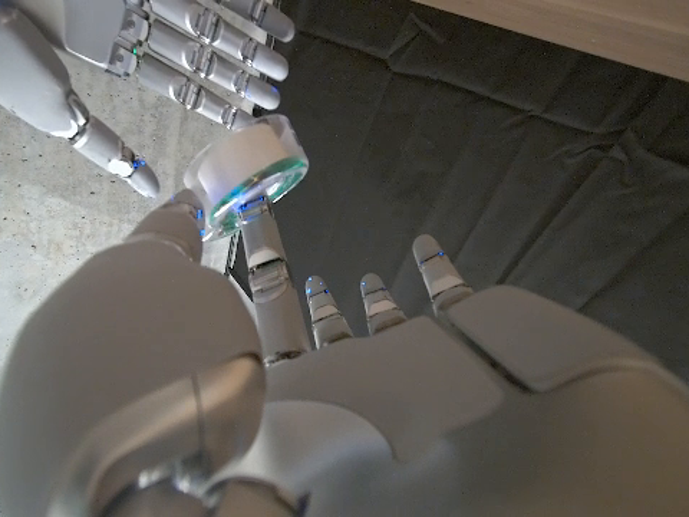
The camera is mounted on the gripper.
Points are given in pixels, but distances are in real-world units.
* **point x=653, y=94 ↔ point x=73, y=48 distance:** 64.8 cm
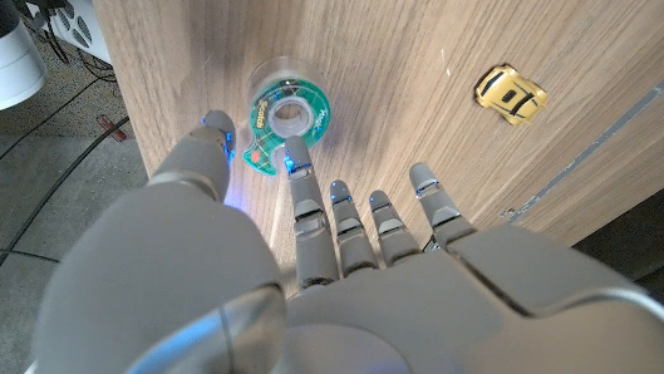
* **point x=126, y=79 ↔ point x=644, y=42 distance:** 38.7 cm
